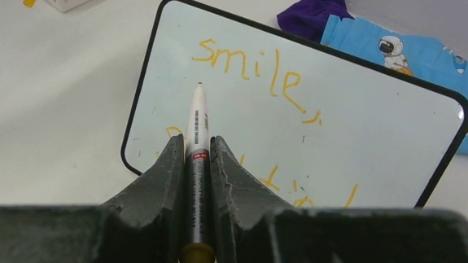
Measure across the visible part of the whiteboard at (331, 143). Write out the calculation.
Actual span ≈ 29.5 cm
Edges: (140, 78), (437, 180)
Apparent span = √((437 - 140)² + (180 - 78)²) = 314 px
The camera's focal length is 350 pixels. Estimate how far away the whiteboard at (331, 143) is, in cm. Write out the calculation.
Depth = focal length · actual span / apparent span = 350 · 29.5 / 314 = 32.9 cm
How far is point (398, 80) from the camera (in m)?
0.281
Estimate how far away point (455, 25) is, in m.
0.590
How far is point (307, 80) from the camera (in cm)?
31.3
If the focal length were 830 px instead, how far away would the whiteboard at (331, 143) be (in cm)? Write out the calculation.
Depth = focal length · actual span / apparent span = 830 · 29.5 / 314 = 78.0 cm
